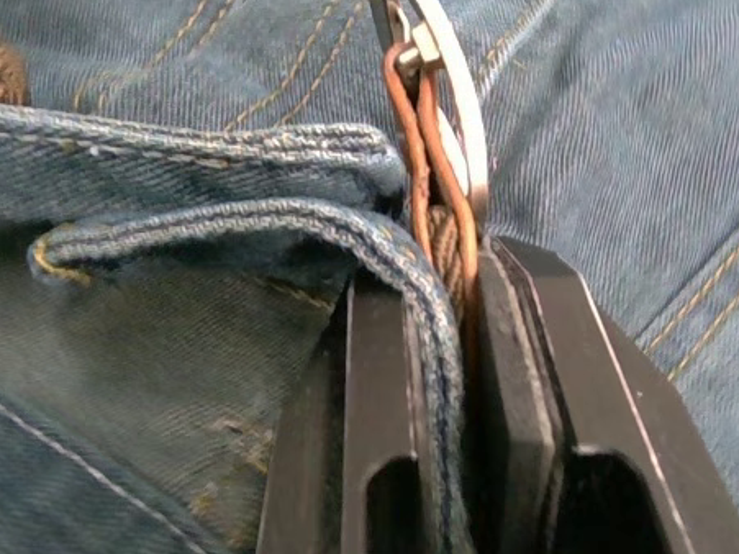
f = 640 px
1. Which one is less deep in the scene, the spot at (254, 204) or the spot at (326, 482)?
the spot at (326, 482)
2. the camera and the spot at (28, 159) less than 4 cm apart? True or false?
false
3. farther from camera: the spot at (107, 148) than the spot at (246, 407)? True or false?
false
